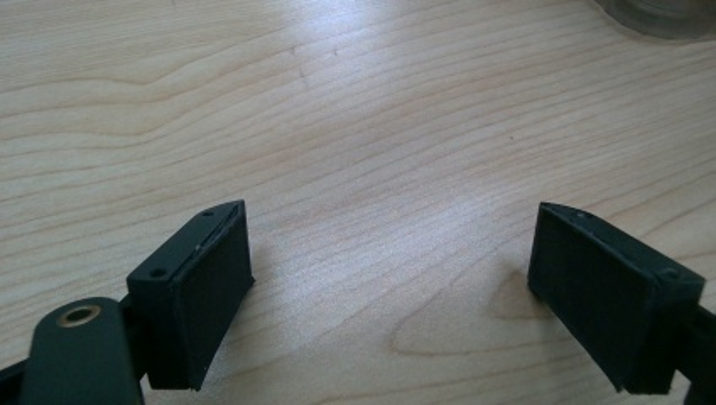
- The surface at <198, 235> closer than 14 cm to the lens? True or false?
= true
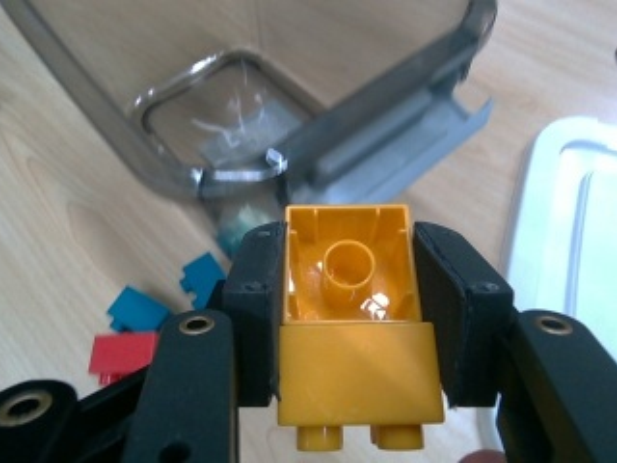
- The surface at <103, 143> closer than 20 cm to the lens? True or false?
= false
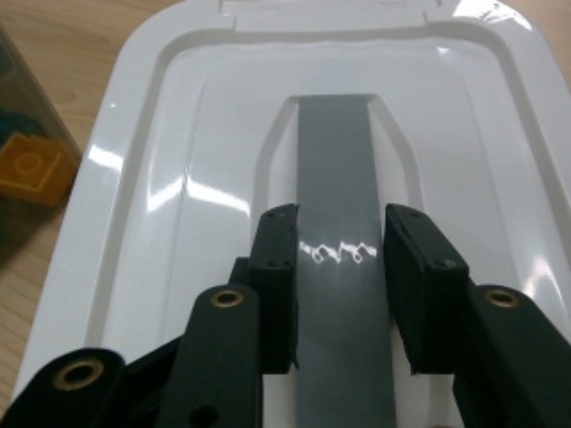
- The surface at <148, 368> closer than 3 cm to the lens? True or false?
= false
